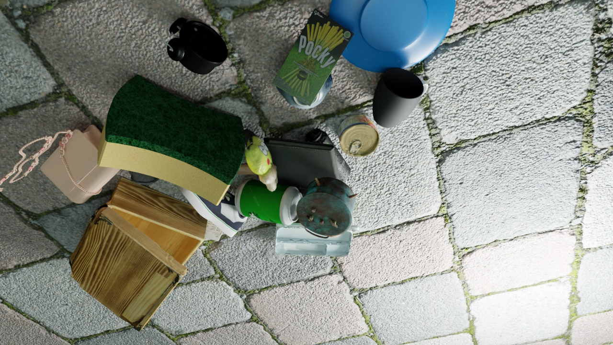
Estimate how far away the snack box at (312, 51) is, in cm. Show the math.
Opposite edges: (334, 20), (291, 96)
True size ≈ 15.6 cm
Apparent size = sqrt((334 - 291)^2 + (96 - 20)^2) = 87 px
Focal length ≈ 440 px
Depth = focal length * true size / apparent size = 440 * 15.6 / 87 = 78.9 cm
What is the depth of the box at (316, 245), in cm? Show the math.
Opposite edges: (275, 238), (351, 241)
True size ≈ 19.6 cm
Apparent size = sqrt((351 - 275)^2 + (241 - 238)^2) = 76 px
Depth = focal length * true size / apparent size = 440 * 19.6 / 76 = 113.5 cm
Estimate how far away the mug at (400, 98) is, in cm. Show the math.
Opposite edges: (411, 72), (377, 124)
True size ≈ 12.3 cm
Apparent size = sqrt((411 - 377)^2 + (124 - 72)^2) = 62 px
Depth = focal length * true size / apparent size = 440 * 12.3 / 62 = 87.3 cm
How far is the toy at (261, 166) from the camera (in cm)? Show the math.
Opposite edges: (249, 137), (273, 191)
True size ≈ 12.1 cm
Apparent size = sqrt((273 - 249)^2 + (191 - 137)^2) = 59 px
Depth = focal length * true size / apparent size = 440 * 12.1 / 59 = 90.2 cm
